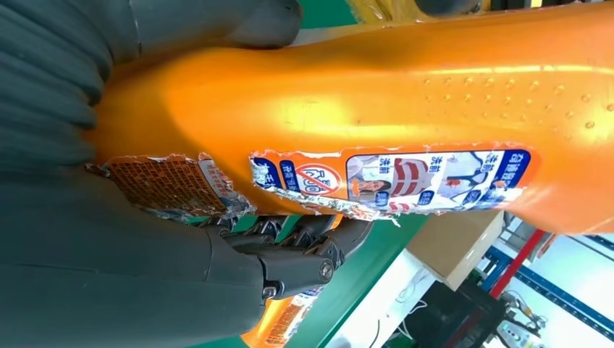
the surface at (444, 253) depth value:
0.7 meters
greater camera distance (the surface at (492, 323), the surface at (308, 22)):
the surface at (492, 323)
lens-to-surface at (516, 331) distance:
2.8 meters
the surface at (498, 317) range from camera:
1.5 meters
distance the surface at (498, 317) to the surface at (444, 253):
1.2 meters
